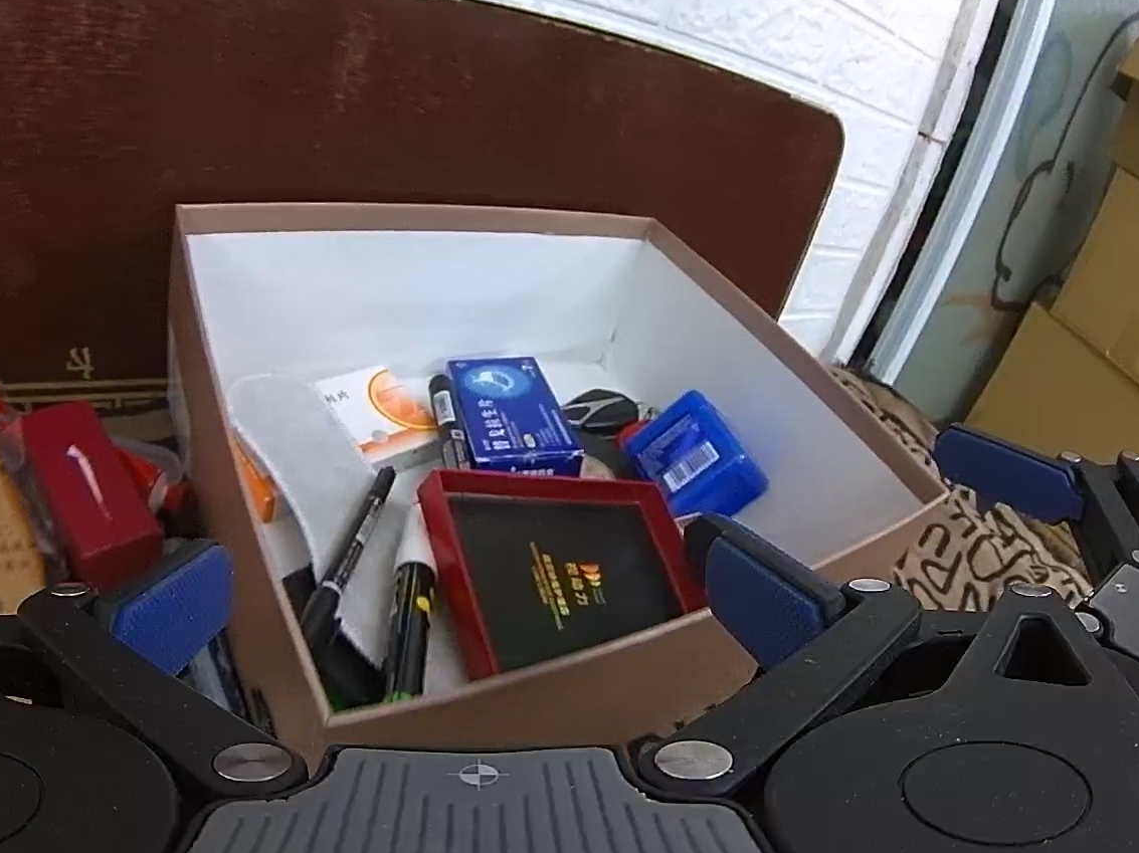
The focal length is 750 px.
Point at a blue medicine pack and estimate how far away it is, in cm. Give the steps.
Location: (513, 414)
Opposite edges: (456, 419), (562, 415)
Size in pixels = sqrt((562 - 456)^2 + (419 - 415)^2) = 106 px
True size: about 5.9 cm
Distance from the camera = focal length * true size / size in pixels = 750 * 5.9 / 106 = 41.7 cm
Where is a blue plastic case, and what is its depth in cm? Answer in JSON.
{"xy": [695, 455], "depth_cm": 38.7}
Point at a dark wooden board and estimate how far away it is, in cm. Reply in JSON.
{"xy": [240, 104], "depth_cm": 33.9}
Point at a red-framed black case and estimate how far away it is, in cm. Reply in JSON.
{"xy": [559, 567], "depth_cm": 33.7}
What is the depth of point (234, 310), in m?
0.38
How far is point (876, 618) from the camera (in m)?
0.09
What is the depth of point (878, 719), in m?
0.06
